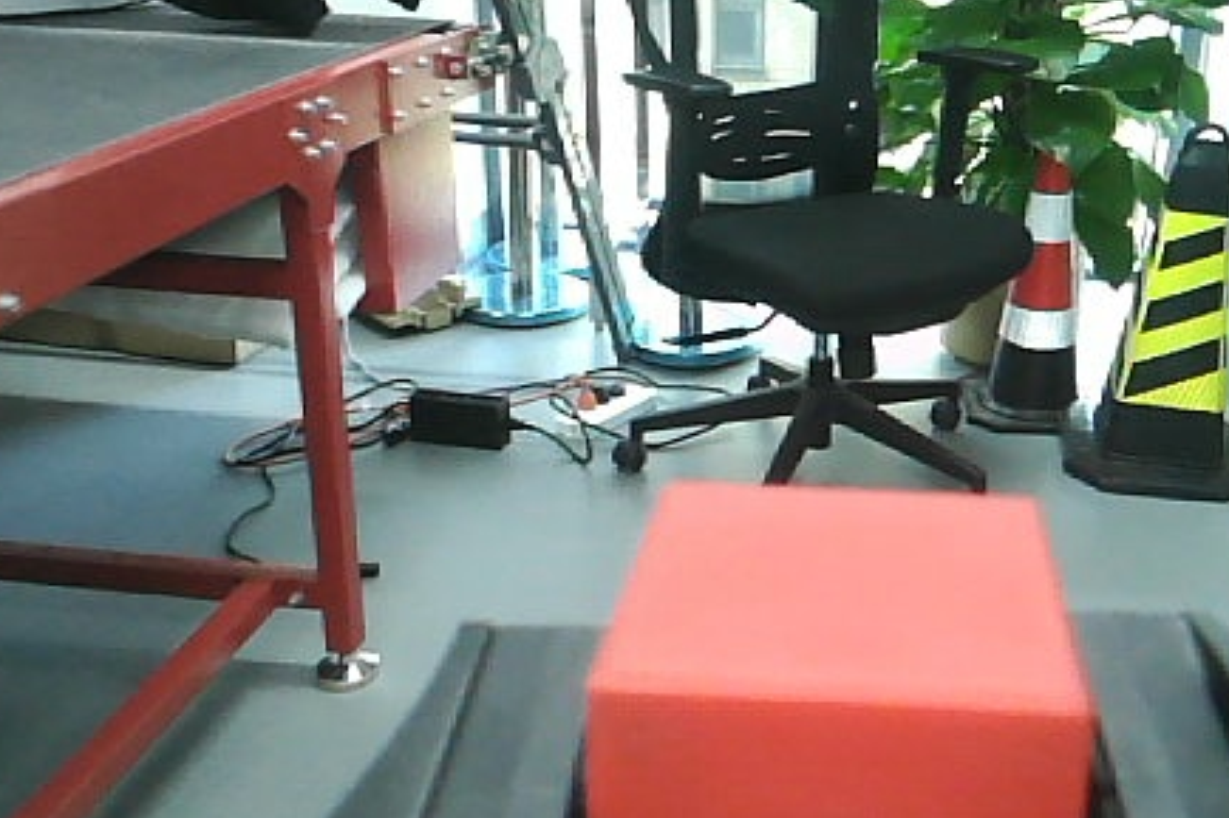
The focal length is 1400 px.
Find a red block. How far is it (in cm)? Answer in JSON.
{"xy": [839, 723], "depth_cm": 8.2}
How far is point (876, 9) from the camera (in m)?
2.47
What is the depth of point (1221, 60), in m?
2.87
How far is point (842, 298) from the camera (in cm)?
194.7
